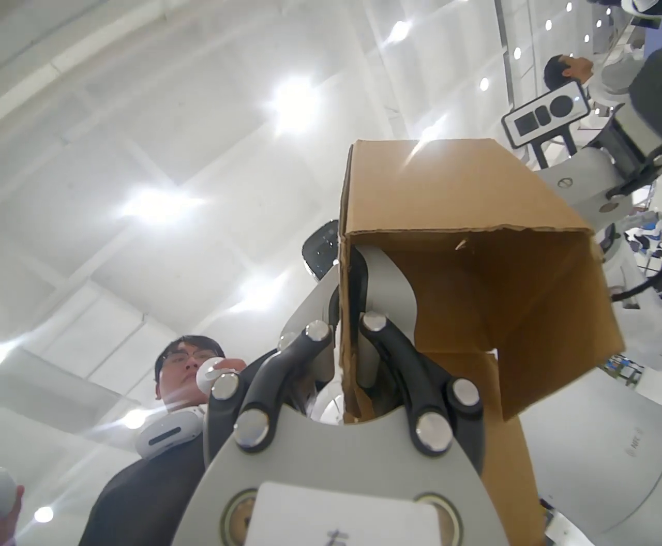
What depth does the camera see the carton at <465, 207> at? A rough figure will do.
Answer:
0.1m.
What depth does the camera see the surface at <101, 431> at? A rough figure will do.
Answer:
3.2m.
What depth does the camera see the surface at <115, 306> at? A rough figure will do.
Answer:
3.3m.
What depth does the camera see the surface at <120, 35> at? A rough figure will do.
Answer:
2.3m.
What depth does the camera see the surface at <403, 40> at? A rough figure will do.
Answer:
3.7m.
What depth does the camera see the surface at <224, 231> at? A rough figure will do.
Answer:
3.6m.
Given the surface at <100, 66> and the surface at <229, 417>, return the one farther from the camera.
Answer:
The surface at <100, 66>.
